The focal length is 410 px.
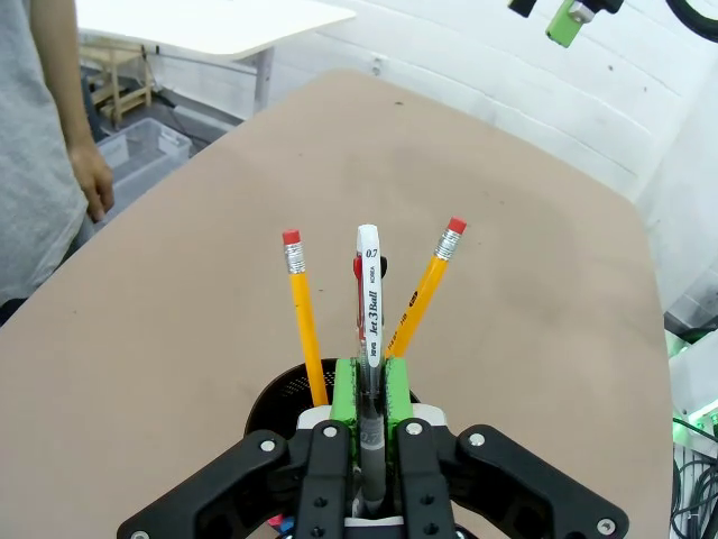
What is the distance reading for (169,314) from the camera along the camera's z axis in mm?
285

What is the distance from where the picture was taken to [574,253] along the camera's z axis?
17.42 inches

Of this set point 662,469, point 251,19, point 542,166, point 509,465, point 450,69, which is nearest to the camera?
point 509,465

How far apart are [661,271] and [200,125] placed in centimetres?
244.6

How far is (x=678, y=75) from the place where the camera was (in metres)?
1.000

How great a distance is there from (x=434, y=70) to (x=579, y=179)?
1066mm

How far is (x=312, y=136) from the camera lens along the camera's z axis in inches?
18.89

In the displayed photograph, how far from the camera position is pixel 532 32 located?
1.180 metres

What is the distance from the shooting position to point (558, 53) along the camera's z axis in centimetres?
118.9

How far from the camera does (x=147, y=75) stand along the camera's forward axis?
2050mm

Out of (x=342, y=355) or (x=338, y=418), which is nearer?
(x=338, y=418)

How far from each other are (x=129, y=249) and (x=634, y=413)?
1.587 feet

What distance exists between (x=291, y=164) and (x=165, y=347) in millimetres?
250

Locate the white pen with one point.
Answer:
(369, 294)

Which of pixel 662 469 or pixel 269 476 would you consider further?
pixel 662 469

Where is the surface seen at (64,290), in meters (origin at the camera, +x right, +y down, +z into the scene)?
(-0.240, 0.012, 0.272)

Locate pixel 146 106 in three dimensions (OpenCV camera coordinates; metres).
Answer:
(-1.293, -1.030, 2.102)

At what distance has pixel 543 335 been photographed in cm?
34.8
